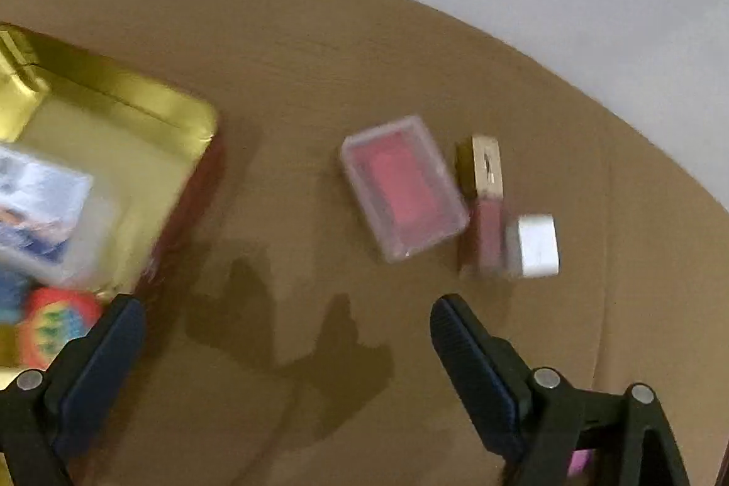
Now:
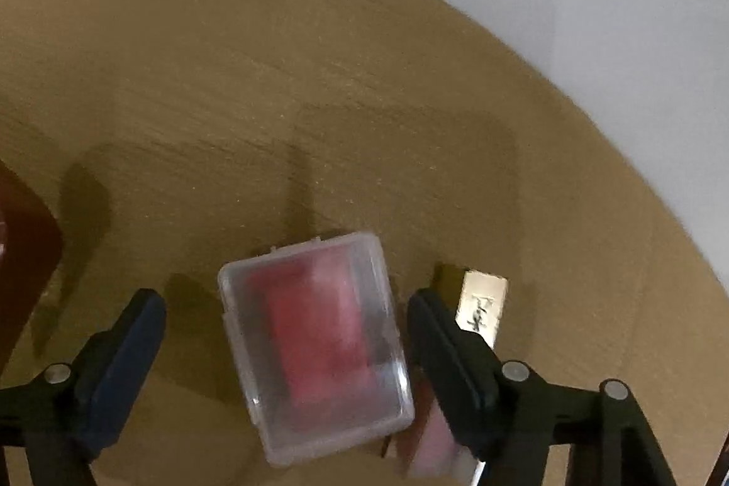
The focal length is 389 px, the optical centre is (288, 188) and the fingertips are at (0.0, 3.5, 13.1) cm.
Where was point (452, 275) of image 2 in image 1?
[465, 149]
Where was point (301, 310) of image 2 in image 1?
[390, 166]
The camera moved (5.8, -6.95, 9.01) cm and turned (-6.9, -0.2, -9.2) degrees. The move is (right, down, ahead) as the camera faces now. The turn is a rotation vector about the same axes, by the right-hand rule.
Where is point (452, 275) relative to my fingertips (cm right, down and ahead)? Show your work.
In image 1: (465, 149)
Lens distortion: significant, but it mostly cancels in the depth
With the camera's turn undone = (465, 149) rotated by (6.9, 0.2, 9.2) degrees = (477, 131)
Disparity in y = 131 - 275 = -144 px
Pixels from centre = 131 - 188 = -57 px
Depth = (focal length * move down - pixels from centre * move ahead) / disparity = (389 * (-6.95) - (-57) * 9.01) / (-144) = (-2703.55 - (-513.57)) / (-144) = -2189.98 / (-144) = 15.2 cm
Right of the camera ~ 7.0 cm
Down from the camera ~ 3.7 cm
Offset = (right, down, depth) - fingertips = (7.0, 3.7, 15.2) - (0.0, 3.5, 13.1) = (7.0, 0.2, 2.1) cm
Between the fingers? no
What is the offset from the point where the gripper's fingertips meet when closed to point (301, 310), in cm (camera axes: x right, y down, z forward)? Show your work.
In image 1: (390, 166)
Lens distortion: small
With the camera's turn undone = (390, 166) rotated by (6.9, 0.2, 9.2) degrees = (399, 136)
Disparity in y = 136 - 310 = -174 px
Pixels from centre = 136 - 188 = -52 px
Depth = (focal length * move down - pixels from centre * move ahead) / disparity = (389 * (-6.95) - (-52) * 9.01) / (-174) = (-2703.55 - (-468.52)) / (-174) = -2235.03 / (-174) = 12.8 cm
Right of the camera ~ 0.4 cm
Down from the camera ~ 4.2 cm
Offset = (right, down, depth) - fingertips = (0.4, 4.2, 12.8) - (0.0, 3.5, 13.1) = (0.4, 0.7, -0.3) cm
Between the fingers? yes
